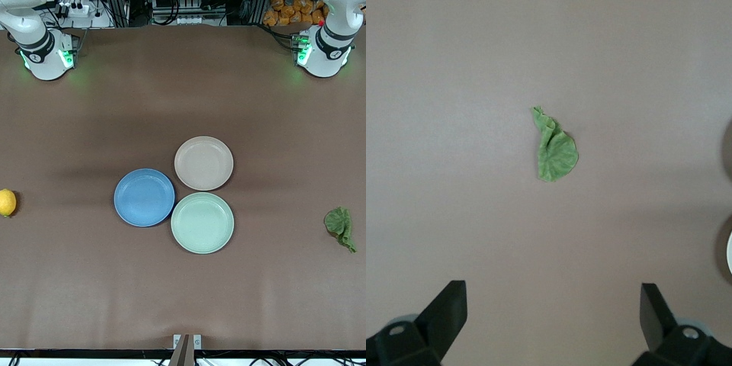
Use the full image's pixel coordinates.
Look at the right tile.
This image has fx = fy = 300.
- hand move to the dark green lettuce located at [552, 149]: left 1.1 inches, then up 3.8 inches, then forward 16.7 inches
